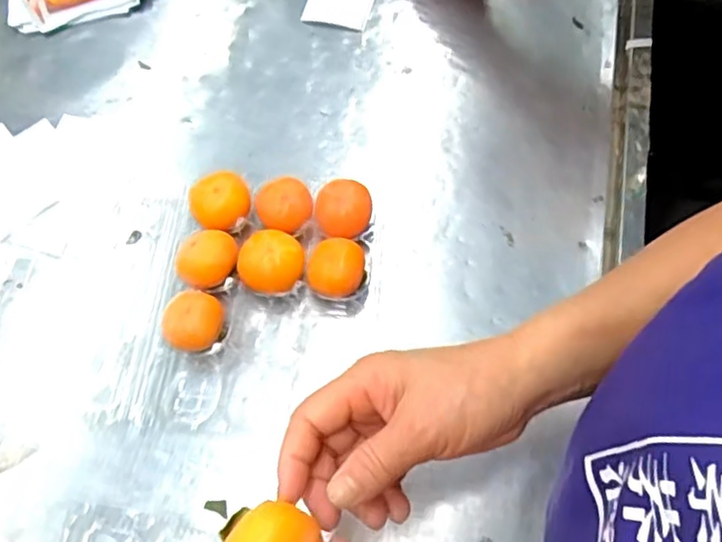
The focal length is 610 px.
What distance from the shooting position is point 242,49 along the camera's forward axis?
0.628 meters

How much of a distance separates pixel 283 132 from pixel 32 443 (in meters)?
0.336

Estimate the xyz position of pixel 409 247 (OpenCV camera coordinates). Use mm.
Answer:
(41, -20, 518)

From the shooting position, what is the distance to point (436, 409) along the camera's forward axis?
0.972 feet

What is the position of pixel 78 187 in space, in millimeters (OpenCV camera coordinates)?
(-257, -76, 558)

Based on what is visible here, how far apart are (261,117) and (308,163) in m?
0.073

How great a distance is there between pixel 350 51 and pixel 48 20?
32.1 cm

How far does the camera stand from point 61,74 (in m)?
0.622

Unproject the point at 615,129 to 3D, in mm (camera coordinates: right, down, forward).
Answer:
(232, -129, 558)

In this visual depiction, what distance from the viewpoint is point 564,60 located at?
622 millimetres

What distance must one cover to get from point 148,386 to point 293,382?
11.0 centimetres

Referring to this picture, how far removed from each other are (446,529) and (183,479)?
195mm

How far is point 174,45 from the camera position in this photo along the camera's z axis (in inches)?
24.83

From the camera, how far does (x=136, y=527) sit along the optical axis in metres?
0.438

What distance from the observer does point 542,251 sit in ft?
1.699

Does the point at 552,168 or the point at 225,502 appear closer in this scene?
the point at 225,502

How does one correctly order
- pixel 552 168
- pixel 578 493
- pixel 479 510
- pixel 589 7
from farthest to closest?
1. pixel 589 7
2. pixel 552 168
3. pixel 479 510
4. pixel 578 493

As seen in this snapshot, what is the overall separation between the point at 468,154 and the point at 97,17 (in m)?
0.416

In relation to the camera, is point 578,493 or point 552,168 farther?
point 552,168

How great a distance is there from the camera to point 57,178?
0.559 metres

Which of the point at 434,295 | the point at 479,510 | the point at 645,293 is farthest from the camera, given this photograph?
the point at 434,295

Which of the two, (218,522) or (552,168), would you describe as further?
(552,168)

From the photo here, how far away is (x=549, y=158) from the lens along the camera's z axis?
56.0 centimetres
